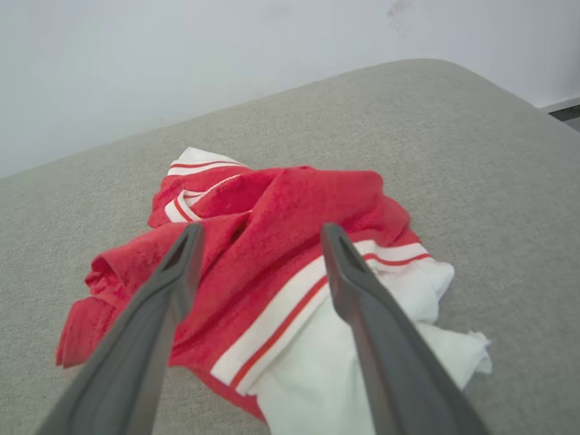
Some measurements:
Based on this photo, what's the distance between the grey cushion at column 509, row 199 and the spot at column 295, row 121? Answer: 21.0 centimetres
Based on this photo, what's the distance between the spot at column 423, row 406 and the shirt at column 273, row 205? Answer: 10.9 centimetres
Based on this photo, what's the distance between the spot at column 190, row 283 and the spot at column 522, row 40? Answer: 78.1 centimetres
